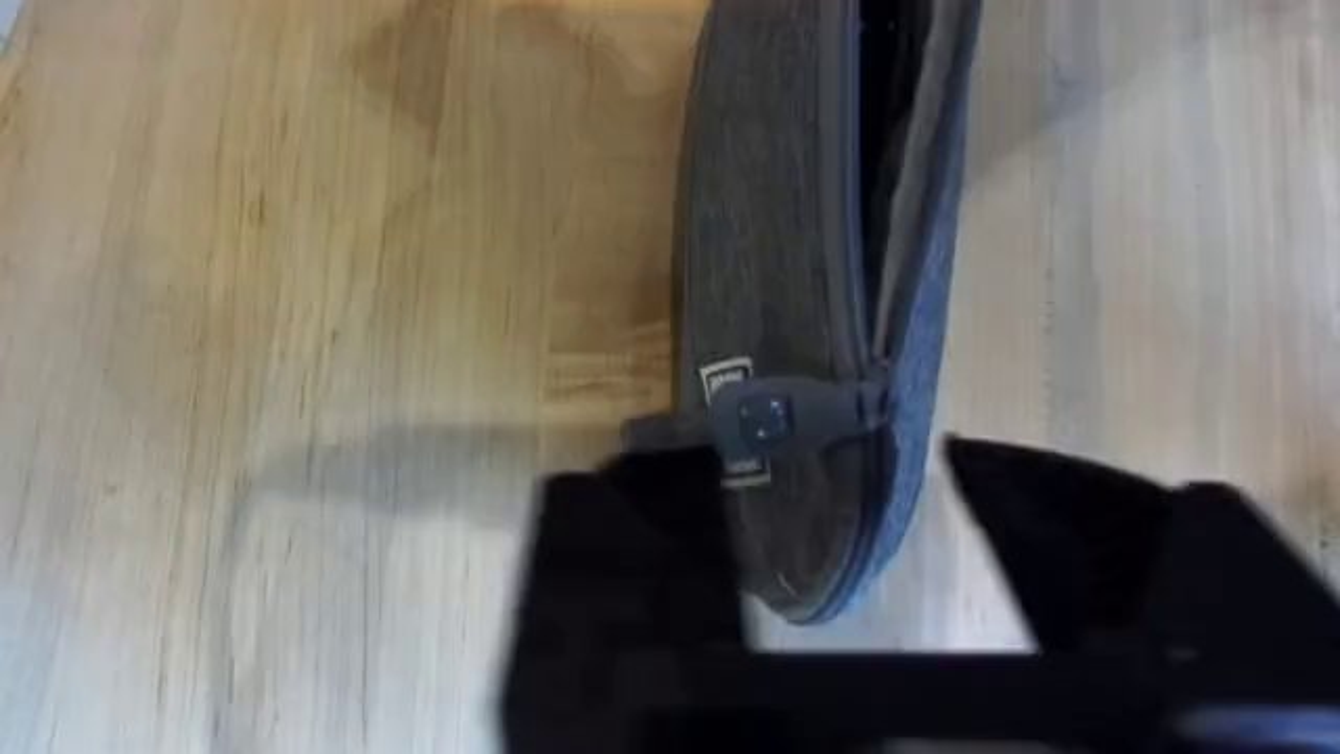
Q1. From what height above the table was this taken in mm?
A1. 264

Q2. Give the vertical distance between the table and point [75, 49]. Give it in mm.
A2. 0

